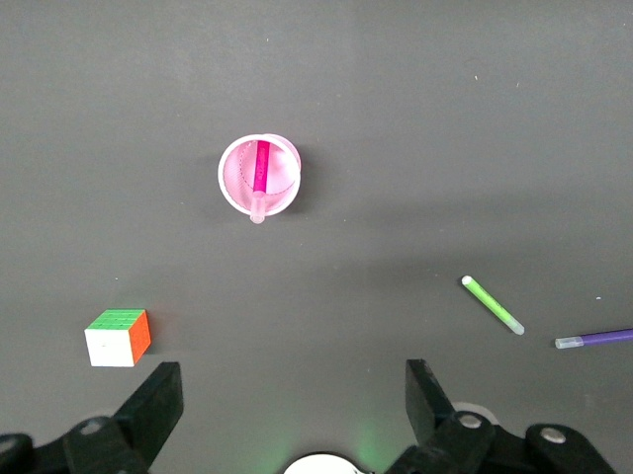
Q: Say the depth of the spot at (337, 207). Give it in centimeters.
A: about 52.9 centimeters
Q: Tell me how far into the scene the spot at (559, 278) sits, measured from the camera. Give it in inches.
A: about 22.2 inches
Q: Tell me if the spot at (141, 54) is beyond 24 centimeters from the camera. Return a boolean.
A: true
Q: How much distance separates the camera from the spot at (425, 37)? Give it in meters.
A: about 0.463 meters
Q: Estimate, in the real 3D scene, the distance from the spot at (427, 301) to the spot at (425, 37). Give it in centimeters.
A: about 35.9 centimeters
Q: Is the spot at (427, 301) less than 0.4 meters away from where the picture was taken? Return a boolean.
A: false
